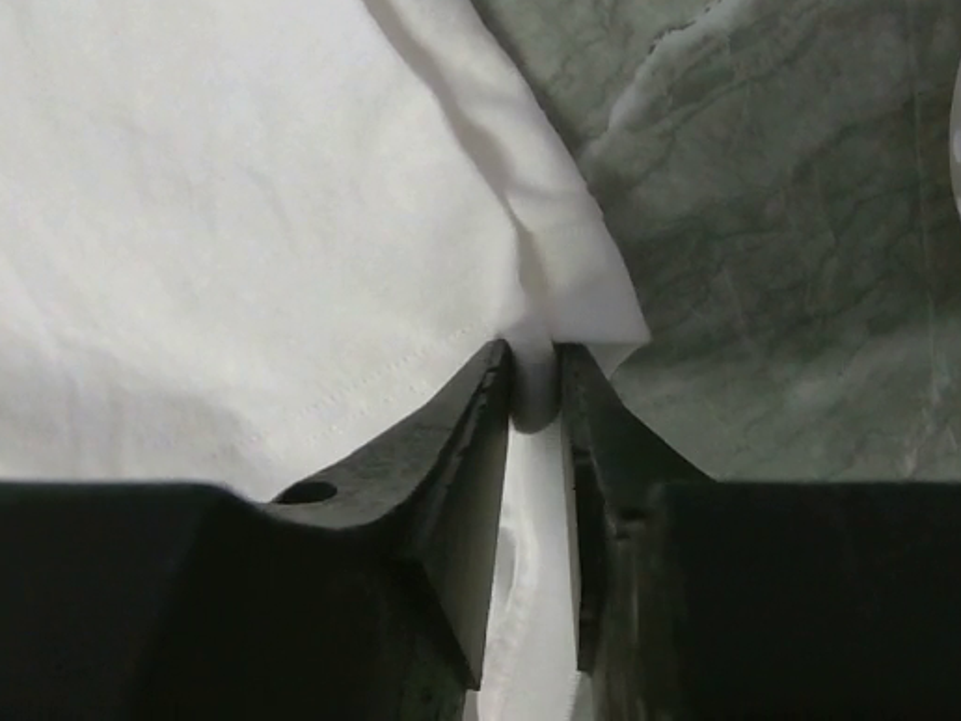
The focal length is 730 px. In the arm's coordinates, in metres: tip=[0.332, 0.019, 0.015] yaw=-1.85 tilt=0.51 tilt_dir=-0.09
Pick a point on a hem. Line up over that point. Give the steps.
Hem: at (565, 293)
Where the gripper would land: (534, 360)
Gap right in the image ≈ 0.006 m
Gap up in the image ≈ 0.015 m
Image right, in the arm's axes = (cos(yaw), sin(yaw)) = (cos(-1.85), sin(-1.85)) = (-0.276, -0.961)
Image up, in the arm's axes = (-sin(yaw), cos(yaw)) = (0.961, -0.276)
Move = gap right * image right + gap up * image up = 0.006 * (-0.276, -0.961) + 0.015 * (0.961, -0.276) = (0.013, -0.010) m
Target = tip + move = (0.332, 0.019) + (0.013, -0.010) = (0.345, 0.009) m
Length of the move = sqrt(0.013^2 + (-0.010)^2) = 0.016 m
Lined up to begin with (within 0.02 m)? 0.016 < 0.02, so yes
